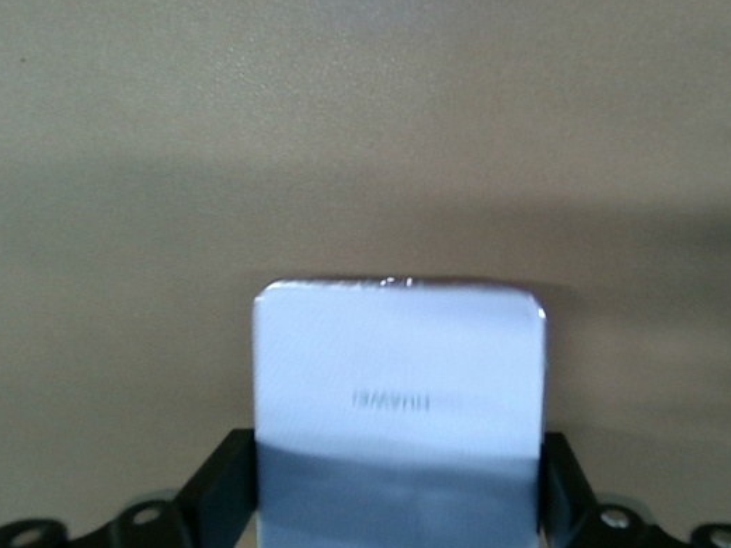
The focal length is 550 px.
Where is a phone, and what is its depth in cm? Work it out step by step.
Location: (399, 388)
Edge pixels: (256, 433), (542, 433)
Size in pixels = 542 - 256 = 286 px
Physical size ≈ 7.1 cm
Distance = focal length * physical size / size in pixels = 550 * 7.1 / 286 = 13.7 cm
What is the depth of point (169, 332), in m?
0.168
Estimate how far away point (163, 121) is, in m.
0.155
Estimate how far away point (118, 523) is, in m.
0.106
